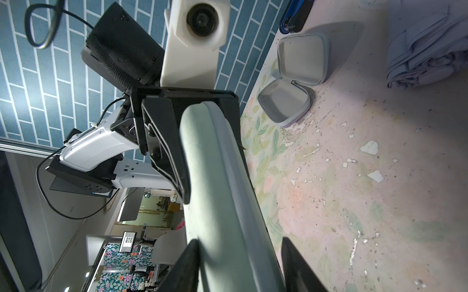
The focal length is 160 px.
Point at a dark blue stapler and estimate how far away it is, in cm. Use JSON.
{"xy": [293, 15], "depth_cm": 41.4}
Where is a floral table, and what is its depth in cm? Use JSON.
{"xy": [379, 176], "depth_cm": 19.9}
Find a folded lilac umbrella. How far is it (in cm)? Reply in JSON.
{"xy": [426, 55], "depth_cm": 15.5}
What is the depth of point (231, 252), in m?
0.073
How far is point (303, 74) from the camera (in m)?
0.370
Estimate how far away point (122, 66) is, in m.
0.173
